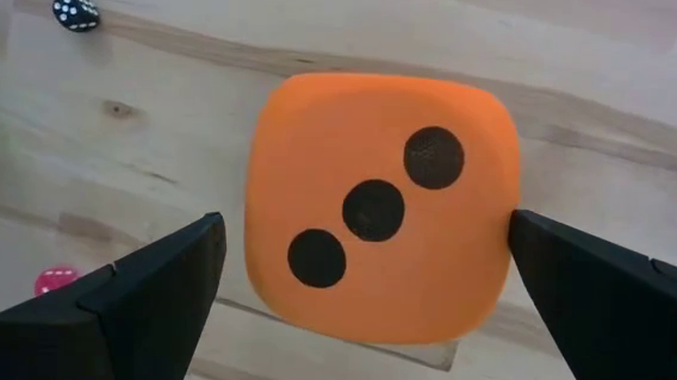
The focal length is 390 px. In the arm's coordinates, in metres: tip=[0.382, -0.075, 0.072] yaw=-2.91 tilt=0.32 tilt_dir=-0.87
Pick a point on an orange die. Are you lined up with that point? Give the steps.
Orange die: at (384, 193)
Spot straight below the gripper: (380, 232)
Offset right in the image ≈ 0.001 m
Offset up in the image ≈ 0.012 m
Image right, in the arm's axes = (cos(yaw), sin(yaw)) = (cos(-2.91), sin(-2.91)) = (-0.973, -0.230)
Image up, in the arm's axes = (-sin(yaw), cos(yaw)) = (0.230, -0.973)
Move = offset right × image right + offset up × image up = 0.001 × (-0.973, -0.230) + 0.012 × (0.230, -0.973) = (0.002, -0.012) m
New position = tip + move = (0.382, -0.075) + (0.002, -0.012) = (0.384, -0.087) m
Distance to move = √(0.002² + (-0.012)²) = 0.012 m
Lined up (within 0.02 m)? 0.012 < 0.02, so yes
